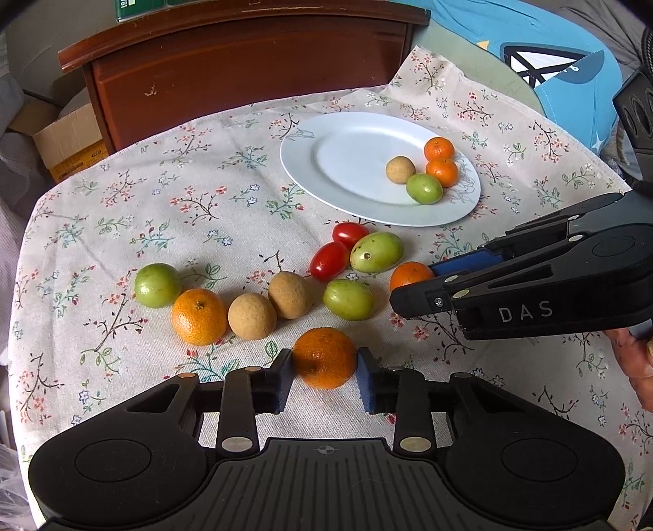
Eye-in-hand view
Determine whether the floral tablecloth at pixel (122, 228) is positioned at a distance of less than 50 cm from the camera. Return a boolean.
True
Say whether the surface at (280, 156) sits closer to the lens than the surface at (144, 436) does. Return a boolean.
False
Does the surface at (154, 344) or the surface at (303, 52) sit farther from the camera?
The surface at (303, 52).
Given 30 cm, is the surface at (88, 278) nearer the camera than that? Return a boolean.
True
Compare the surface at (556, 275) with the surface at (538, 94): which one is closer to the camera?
The surface at (556, 275).
